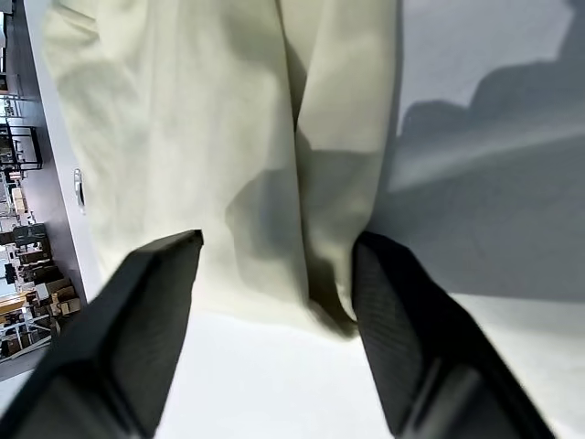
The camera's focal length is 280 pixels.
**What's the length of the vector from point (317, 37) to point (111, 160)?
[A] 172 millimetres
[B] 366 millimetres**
A

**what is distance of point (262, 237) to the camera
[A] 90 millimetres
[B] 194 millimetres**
A

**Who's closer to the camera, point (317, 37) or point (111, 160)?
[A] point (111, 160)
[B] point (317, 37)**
B

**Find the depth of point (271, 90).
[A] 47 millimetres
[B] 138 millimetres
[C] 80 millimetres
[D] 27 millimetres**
C

